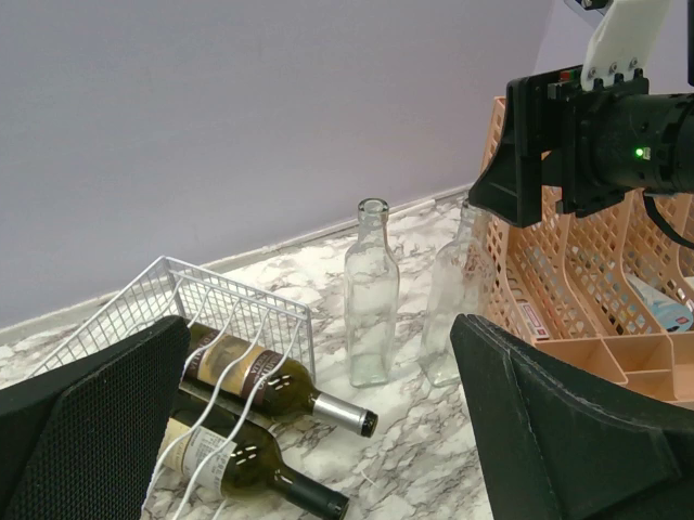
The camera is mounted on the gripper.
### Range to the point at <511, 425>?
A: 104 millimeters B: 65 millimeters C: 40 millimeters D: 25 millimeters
A

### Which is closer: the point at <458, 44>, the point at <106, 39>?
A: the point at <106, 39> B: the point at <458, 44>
A

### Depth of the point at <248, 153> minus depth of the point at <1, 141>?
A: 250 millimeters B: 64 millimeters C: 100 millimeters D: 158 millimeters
D

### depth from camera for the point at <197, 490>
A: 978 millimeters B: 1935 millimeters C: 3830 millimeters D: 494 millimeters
D

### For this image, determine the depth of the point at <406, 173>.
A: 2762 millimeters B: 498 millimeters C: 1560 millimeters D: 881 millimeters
D

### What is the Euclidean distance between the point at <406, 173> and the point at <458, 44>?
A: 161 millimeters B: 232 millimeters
B

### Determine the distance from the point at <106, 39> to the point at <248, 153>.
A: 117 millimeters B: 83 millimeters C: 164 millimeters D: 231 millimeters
D

